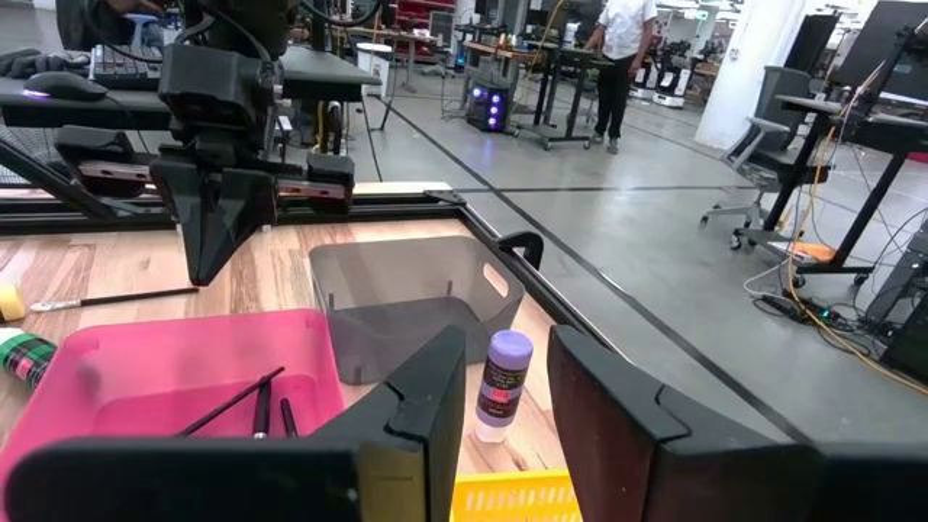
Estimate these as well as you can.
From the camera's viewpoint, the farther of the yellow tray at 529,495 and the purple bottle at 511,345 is the purple bottle.
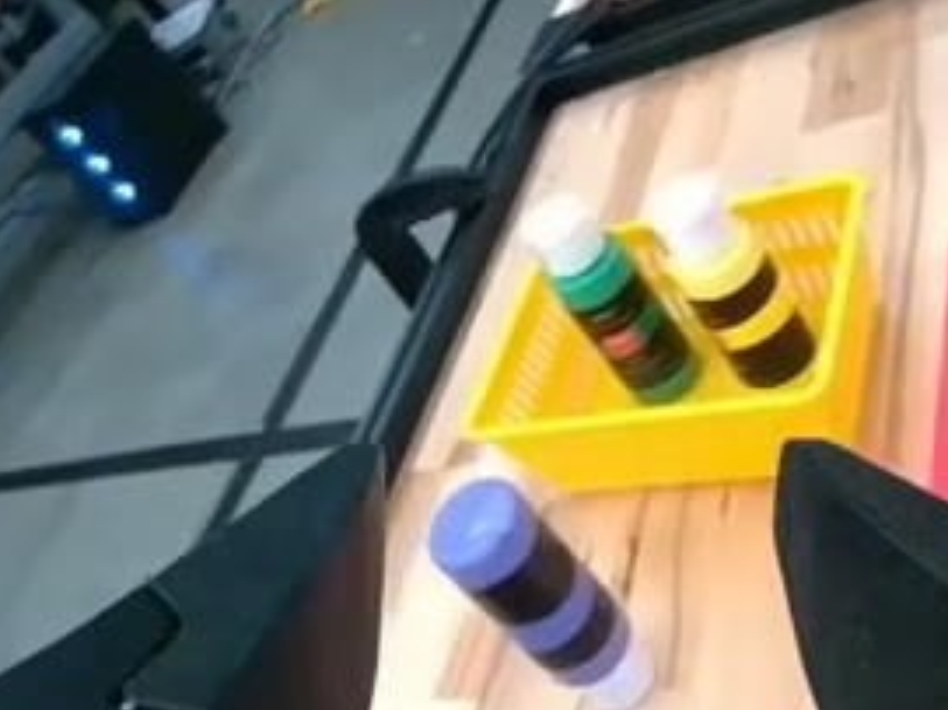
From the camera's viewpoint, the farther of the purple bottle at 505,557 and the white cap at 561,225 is the white cap.
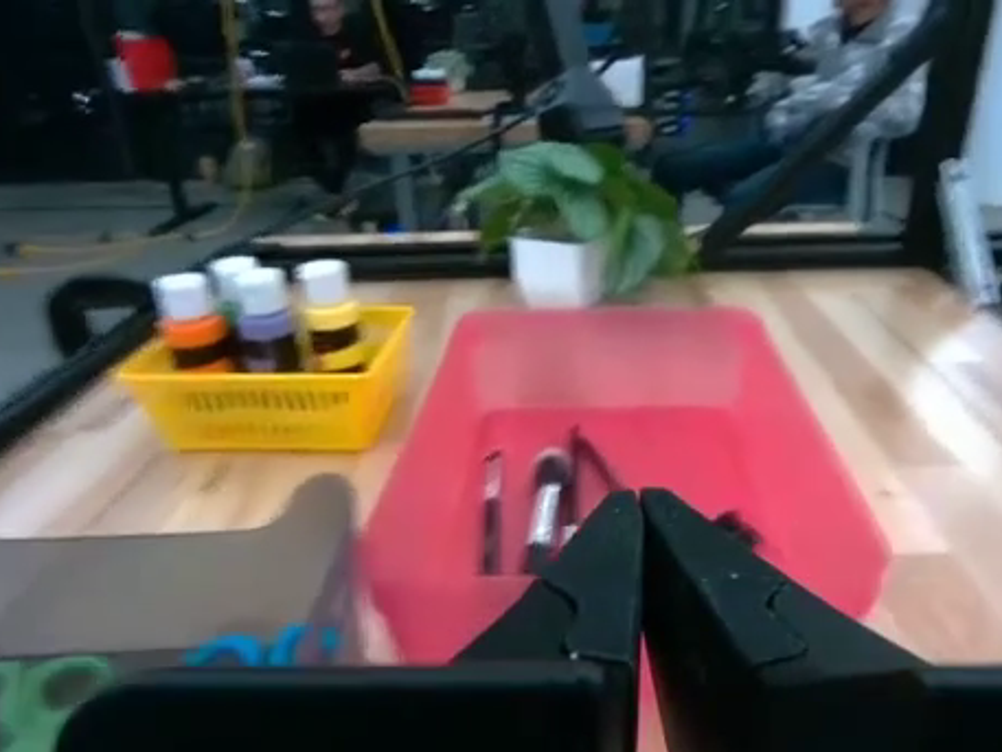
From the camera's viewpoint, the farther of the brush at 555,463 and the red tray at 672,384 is the red tray.
